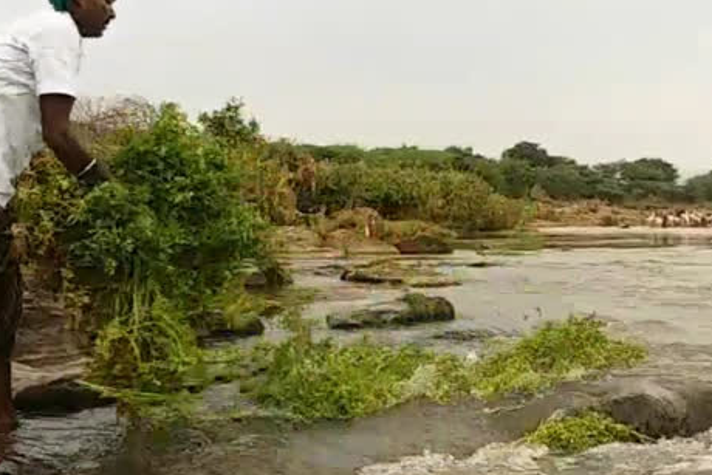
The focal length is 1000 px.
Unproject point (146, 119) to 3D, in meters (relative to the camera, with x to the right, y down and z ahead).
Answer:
(-1.21, -0.68, 5.74)

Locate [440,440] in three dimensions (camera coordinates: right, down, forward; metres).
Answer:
(0.52, 1.25, 6.12)

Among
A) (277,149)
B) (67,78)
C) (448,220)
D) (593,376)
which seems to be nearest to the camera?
(67,78)

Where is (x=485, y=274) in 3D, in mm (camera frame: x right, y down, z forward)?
(2317, 666, 17846)

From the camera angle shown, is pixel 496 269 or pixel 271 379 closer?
pixel 271 379

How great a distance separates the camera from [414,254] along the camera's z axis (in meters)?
23.9

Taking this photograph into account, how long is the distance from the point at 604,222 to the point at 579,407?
41725 mm

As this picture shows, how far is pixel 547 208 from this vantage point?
5008cm

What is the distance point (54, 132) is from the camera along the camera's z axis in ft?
15.1

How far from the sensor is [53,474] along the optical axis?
5.01 meters

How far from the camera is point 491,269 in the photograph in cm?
1891

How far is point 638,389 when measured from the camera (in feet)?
21.3

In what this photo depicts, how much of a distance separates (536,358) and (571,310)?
4.92 metres

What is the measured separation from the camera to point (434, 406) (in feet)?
22.5

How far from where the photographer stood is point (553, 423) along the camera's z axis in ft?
20.4

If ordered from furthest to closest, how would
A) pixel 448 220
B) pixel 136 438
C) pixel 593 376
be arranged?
pixel 448 220 → pixel 593 376 → pixel 136 438

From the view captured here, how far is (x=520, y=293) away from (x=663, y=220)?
35.4 metres

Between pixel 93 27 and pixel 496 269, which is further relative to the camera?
pixel 496 269

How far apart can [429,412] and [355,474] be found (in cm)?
134

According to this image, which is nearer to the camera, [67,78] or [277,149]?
[67,78]

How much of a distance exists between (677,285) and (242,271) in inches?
471

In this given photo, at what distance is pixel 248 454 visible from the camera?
5.44 metres

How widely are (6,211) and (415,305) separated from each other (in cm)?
671
